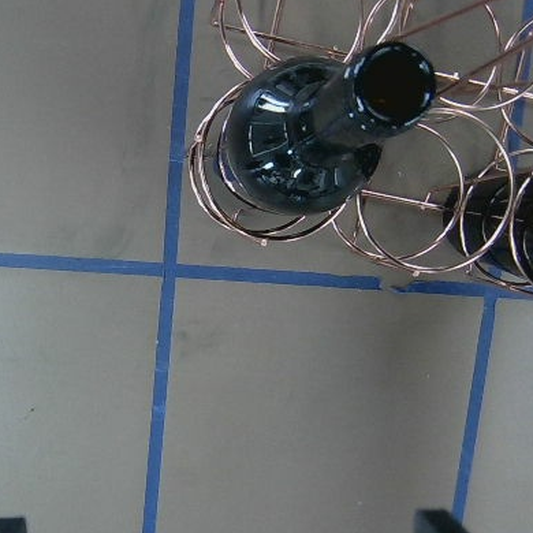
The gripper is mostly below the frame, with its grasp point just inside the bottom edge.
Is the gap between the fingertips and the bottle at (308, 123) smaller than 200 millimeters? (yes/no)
yes

